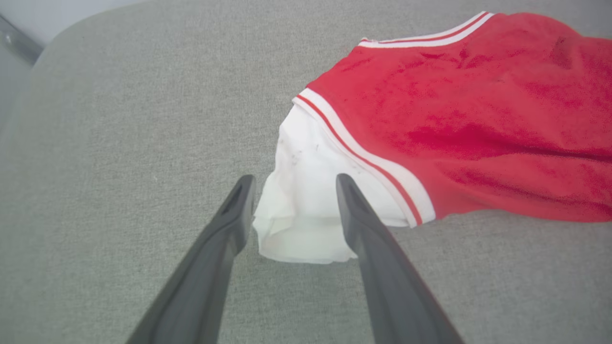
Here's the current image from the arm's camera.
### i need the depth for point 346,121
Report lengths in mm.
182 mm

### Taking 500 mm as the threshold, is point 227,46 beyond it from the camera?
No

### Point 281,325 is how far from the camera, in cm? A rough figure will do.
15 cm

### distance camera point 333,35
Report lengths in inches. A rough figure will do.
9 in

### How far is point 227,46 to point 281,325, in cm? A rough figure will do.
25 cm

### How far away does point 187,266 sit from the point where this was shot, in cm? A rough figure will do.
6 cm

